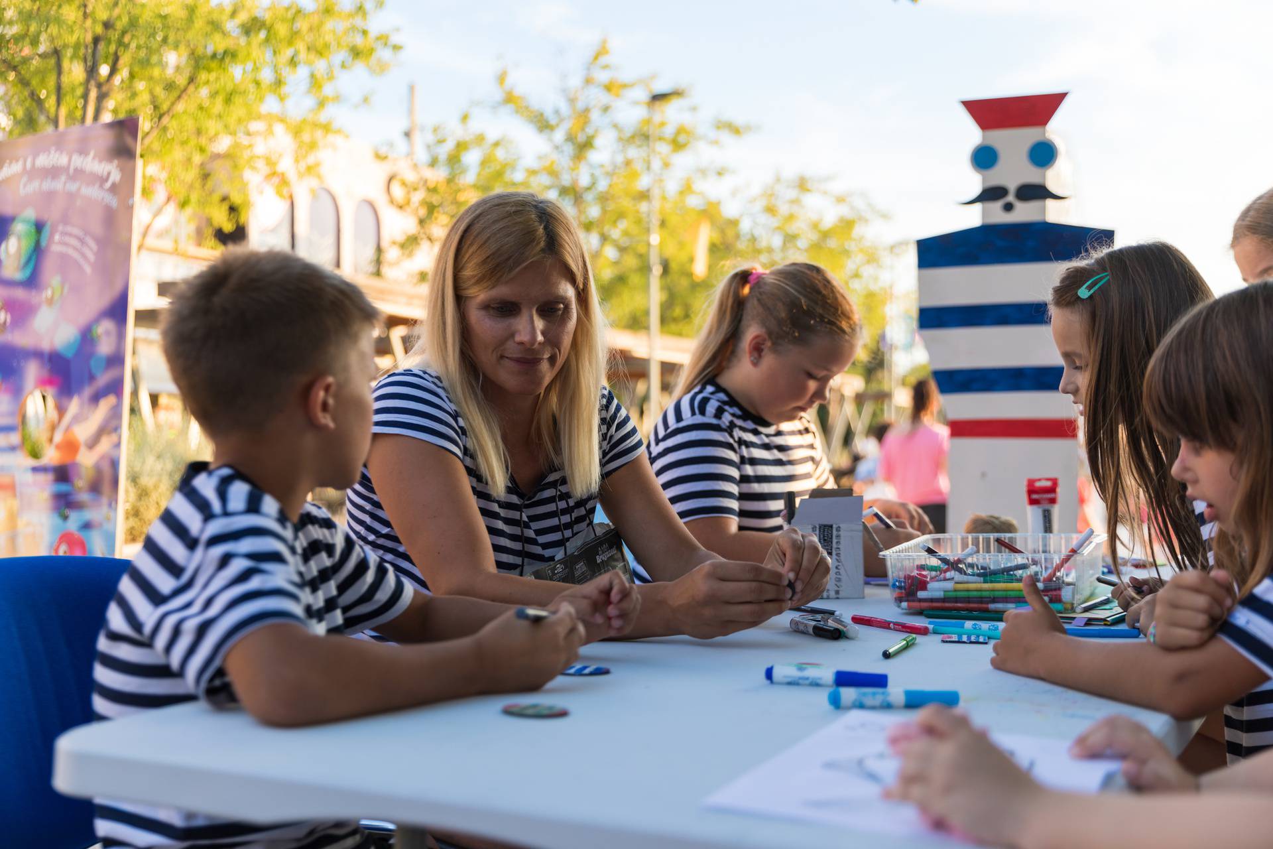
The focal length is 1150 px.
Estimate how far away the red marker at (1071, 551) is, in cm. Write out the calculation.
Edges: (1093, 528), (1045, 582)
Actual span across the line of sight ~ 14.5 cm
Span in pixels = sqrt((1093 - 1045)**2 + (582 - 528)**2) = 72 px
Depth = focal length * actual span / span in pixels = 1150 * 14.5 / 72 = 231.6 cm
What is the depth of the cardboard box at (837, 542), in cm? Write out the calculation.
Edges: (826, 496), (826, 598)
Actual span across the line of sight ~ 22.7 cm
Span in pixels = 598 - 496 = 102 px
Depth = focal length * actual span / span in pixels = 1150 * 22.7 / 102 = 255.9 cm
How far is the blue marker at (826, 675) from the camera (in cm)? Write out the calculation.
Edges: (764, 672), (888, 680)
Actual span across the line of sight ~ 16.7 cm
Span in pixels = sqrt((888 - 764)**2 + (680 - 672)**2) = 124 px
Depth = focal length * actual span / span in pixels = 1150 * 16.7 / 124 = 154.9 cm
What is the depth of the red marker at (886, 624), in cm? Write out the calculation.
Edges: (850, 618), (930, 630)
Actual span across the line of sight ~ 14.8 cm
Span in pixels = sqrt((930 - 850)**2 + (630 - 618)**2) = 81 px
Depth = focal length * actual span / span in pixels = 1150 * 14.8 / 81 = 210.1 cm
